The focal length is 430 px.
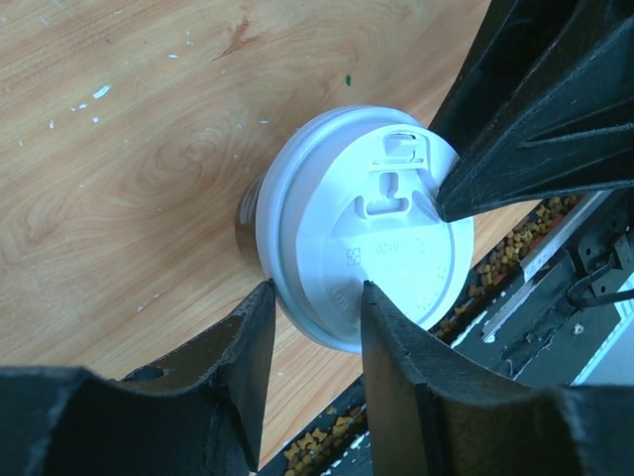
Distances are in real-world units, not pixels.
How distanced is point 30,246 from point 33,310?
1.15 inches

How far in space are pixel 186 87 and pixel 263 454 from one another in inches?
8.10

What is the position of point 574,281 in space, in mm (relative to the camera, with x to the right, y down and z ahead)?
(217, 36, 356)

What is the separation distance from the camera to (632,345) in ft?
1.30

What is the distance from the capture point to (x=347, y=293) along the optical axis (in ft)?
0.47

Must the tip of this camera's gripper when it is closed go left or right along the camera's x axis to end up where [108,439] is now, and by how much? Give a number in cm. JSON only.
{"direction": "left", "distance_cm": 1.8}

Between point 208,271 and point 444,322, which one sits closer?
point 208,271

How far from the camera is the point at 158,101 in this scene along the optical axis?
210 millimetres

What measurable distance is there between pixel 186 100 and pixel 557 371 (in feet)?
1.13

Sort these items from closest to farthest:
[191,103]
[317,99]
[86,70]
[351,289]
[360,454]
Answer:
[351,289], [86,70], [191,103], [317,99], [360,454]

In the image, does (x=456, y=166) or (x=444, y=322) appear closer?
(x=456, y=166)

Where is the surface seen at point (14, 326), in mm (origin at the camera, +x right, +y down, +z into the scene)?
(-136, 40, 191)

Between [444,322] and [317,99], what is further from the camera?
[444,322]

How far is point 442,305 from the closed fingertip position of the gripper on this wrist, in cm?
5.0

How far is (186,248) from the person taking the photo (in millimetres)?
221

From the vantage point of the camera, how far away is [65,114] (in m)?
0.19

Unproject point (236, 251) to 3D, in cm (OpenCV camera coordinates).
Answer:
(-4.3, 0.7, 23.2)

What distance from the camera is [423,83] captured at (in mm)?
276

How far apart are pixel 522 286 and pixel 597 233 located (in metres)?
0.09

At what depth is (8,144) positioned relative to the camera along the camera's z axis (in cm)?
18.6

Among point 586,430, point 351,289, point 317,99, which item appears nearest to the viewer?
point 586,430

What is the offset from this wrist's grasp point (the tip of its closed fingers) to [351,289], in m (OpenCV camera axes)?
(0.012, -0.002, -0.004)

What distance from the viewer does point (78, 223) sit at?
0.20 meters

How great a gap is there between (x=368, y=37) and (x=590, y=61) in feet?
0.53

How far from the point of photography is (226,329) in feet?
0.33

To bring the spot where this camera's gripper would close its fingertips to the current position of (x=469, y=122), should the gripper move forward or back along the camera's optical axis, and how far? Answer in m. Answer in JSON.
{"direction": "forward", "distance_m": 0.020}

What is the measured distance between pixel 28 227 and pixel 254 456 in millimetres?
158
